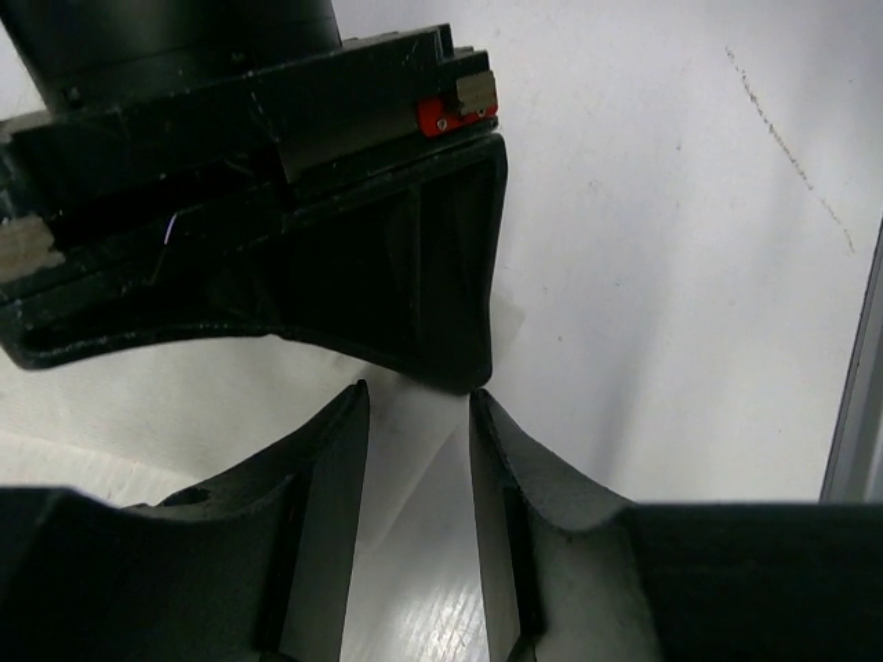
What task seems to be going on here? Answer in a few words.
Possibly handling a thin pale sheet
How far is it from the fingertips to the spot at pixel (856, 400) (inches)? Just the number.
6.9
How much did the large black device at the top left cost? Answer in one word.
Unknown
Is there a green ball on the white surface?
No, there is no green ball on it.
